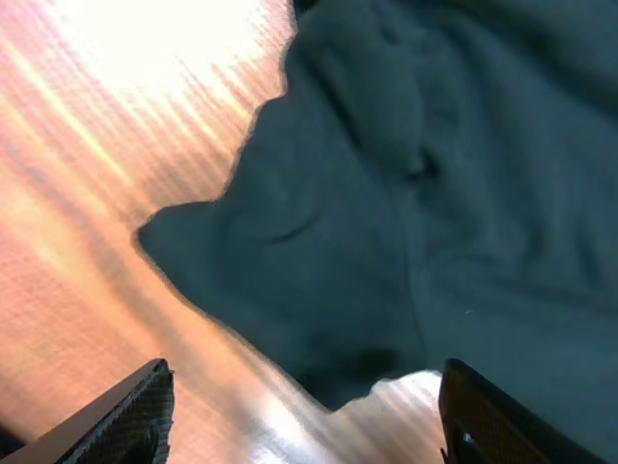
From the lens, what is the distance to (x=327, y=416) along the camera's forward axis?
0.821 feet

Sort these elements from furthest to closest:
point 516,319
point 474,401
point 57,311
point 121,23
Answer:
point 516,319 → point 57,311 → point 121,23 → point 474,401

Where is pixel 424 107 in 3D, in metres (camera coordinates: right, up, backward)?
(0.058, 0.063, -0.210)

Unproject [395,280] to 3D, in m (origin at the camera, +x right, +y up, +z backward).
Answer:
(0.049, -0.027, -0.235)

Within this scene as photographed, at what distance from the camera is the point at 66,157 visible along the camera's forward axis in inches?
7.89

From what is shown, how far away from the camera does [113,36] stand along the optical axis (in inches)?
7.56

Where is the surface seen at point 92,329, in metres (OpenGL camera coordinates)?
(-0.115, -0.051, -0.220)

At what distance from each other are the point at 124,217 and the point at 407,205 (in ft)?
0.483

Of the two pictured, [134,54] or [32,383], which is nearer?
[134,54]

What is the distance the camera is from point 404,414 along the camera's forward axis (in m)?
0.257

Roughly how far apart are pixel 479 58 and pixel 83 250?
0.728 ft

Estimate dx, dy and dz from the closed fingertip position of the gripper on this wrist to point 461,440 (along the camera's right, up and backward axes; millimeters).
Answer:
(32, -8, 11)

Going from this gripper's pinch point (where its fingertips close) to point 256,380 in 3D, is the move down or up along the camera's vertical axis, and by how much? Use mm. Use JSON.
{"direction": "down", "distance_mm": 51}

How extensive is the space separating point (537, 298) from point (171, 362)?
0.216 m

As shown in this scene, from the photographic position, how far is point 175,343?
0.228 metres

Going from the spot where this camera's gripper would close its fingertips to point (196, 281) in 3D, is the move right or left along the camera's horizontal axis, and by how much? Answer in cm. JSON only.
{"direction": "left", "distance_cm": 5.8}

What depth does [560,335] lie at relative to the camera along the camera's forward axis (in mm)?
256

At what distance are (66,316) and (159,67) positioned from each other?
135 mm

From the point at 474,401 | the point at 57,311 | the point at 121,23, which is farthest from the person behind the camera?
the point at 57,311

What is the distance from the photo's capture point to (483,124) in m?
0.220

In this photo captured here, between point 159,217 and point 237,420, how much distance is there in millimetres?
127

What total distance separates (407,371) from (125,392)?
0.202 metres

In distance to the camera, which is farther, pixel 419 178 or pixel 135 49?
pixel 419 178

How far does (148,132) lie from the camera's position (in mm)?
203

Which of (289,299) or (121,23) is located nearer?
(121,23)

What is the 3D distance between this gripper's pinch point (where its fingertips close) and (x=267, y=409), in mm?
166

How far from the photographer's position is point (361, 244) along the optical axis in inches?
8.99
